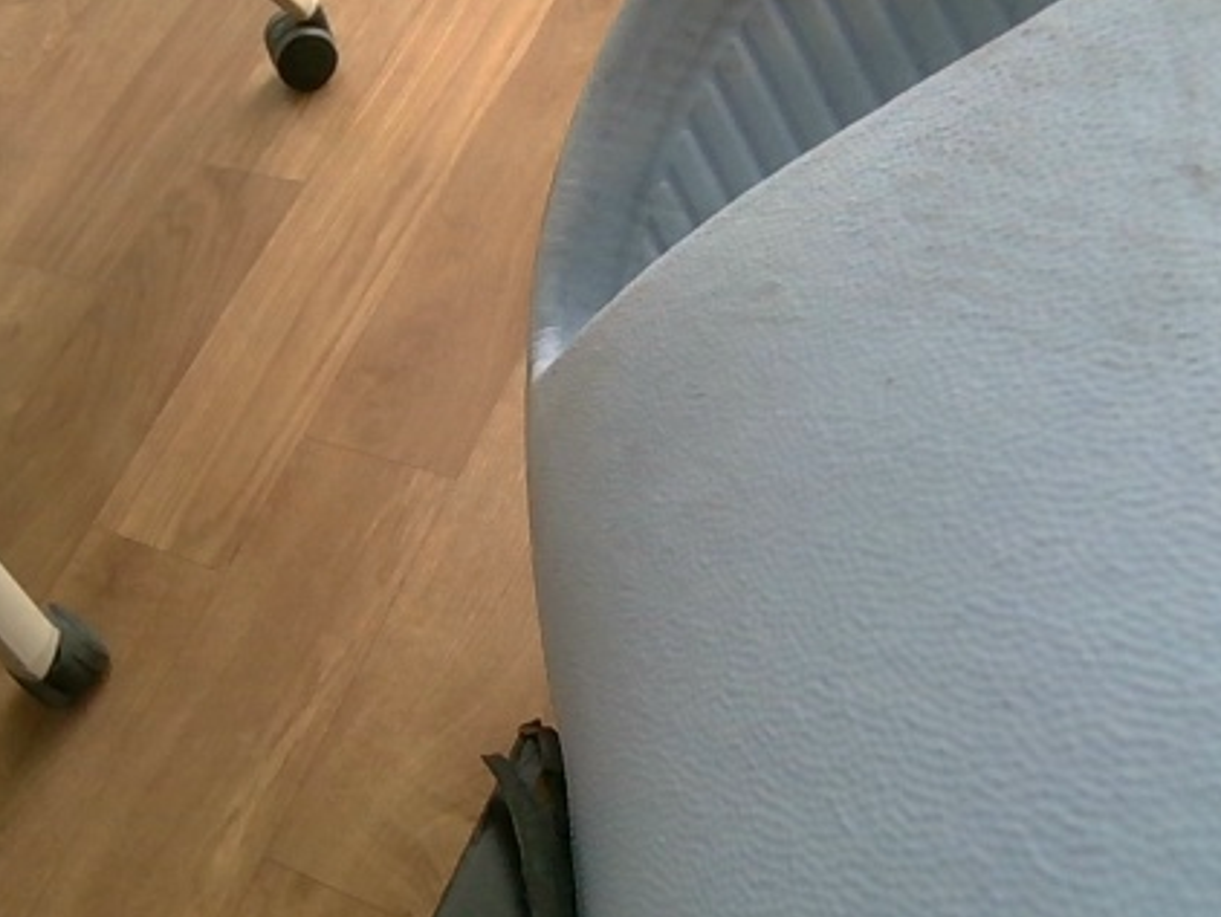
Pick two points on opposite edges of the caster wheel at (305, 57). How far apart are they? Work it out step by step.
Physical size: about 5.7 cm
Endpoints: (291, 16), (315, 87)
Size in the image = sqrt((315 - 291)^2 + (87 - 16)^2) = 75 px
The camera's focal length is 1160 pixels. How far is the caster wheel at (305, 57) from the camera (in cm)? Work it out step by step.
Depth = focal length * physical size / size in the image = 1160 * 5.7 / 75 = 88.2 cm
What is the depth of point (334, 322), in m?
0.787
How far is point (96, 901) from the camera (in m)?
0.631
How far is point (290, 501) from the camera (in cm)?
72.0
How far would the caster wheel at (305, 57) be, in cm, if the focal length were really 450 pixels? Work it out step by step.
Depth = focal length * physical size / size in the image = 450 * 5.7 / 75 = 34.2 cm
